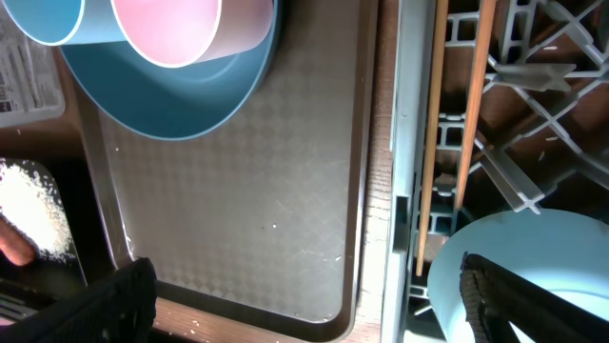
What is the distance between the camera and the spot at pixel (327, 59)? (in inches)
9.2 inches
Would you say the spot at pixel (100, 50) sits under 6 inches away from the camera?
no
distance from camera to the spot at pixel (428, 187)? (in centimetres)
22.5 centimetres
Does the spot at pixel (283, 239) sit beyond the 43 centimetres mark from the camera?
no
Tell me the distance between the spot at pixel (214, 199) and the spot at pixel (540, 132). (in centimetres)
27.6 centimetres
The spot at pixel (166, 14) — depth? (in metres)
0.189 metres
